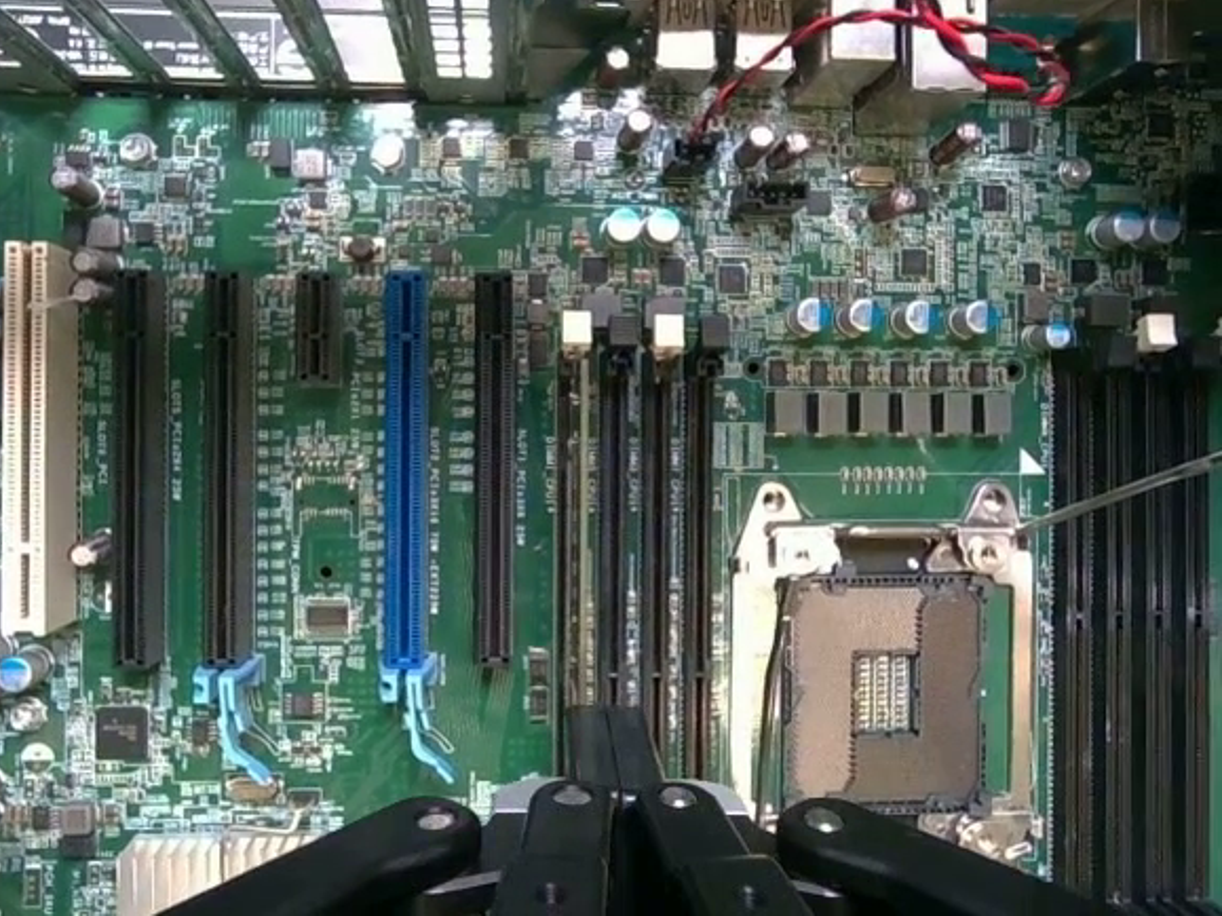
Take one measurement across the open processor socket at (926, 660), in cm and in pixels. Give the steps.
Actual span: about 7.7 cm
Edge pixels: (731, 660), (1033, 660)
Apparent span = 1033 - 731 = 302 px
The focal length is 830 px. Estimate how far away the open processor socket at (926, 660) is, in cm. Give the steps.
Depth = focal length * actual span / apparent span = 830 * 7.7 / 302 = 21.2 cm
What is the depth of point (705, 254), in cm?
20.4
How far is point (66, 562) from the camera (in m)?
0.188
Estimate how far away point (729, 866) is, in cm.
8.3
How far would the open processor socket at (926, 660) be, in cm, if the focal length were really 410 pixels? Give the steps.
Depth = focal length * actual span / apparent span = 410 * 7.7 / 302 = 10.5 cm
